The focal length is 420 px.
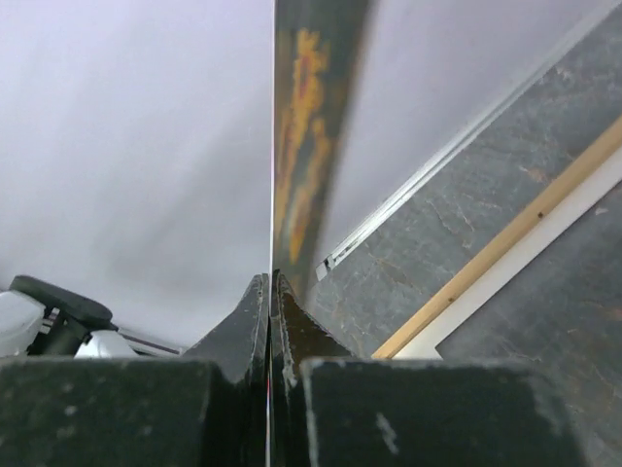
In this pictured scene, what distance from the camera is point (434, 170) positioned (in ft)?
1.888

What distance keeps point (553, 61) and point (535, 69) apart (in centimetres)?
1.9

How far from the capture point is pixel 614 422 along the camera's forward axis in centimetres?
32.7

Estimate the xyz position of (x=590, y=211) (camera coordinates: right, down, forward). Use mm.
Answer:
(252, -20, 402)

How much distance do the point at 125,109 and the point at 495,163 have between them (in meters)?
0.445

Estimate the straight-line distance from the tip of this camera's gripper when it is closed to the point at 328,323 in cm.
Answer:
46.1

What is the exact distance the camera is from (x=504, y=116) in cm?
52.0

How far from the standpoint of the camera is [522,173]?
470 millimetres

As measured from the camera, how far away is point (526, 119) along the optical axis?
0.495 metres

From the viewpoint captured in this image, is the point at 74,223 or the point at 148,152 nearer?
the point at 148,152

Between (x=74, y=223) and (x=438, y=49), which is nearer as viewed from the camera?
(x=438, y=49)

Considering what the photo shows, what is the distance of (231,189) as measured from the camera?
608 mm

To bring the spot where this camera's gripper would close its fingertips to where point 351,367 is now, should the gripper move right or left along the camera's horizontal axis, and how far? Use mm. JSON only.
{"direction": "right", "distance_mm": 18}

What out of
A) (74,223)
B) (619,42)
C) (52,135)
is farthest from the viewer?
(74,223)

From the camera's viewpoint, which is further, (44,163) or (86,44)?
(44,163)

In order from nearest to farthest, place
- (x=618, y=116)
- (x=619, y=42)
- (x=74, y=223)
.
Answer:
(x=618, y=116)
(x=619, y=42)
(x=74, y=223)

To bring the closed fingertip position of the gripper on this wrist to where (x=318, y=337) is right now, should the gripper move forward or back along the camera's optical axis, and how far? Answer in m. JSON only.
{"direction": "back", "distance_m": 0.060}

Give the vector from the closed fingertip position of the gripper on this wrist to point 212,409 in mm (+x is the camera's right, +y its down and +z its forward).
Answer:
(6, -2, -114)

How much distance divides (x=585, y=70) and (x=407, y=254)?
27.0 cm

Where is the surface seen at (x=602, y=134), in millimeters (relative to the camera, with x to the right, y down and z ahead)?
(275, -94, 422)

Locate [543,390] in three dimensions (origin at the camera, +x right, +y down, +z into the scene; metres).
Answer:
(0.018, 0.012, 0.034)

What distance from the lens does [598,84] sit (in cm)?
45.0

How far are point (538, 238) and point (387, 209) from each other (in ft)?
0.713

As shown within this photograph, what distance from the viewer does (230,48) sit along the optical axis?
0.484 meters

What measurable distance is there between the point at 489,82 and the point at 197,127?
1.283 ft

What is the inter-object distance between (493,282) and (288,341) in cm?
40.3

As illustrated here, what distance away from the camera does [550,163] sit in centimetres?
45.2
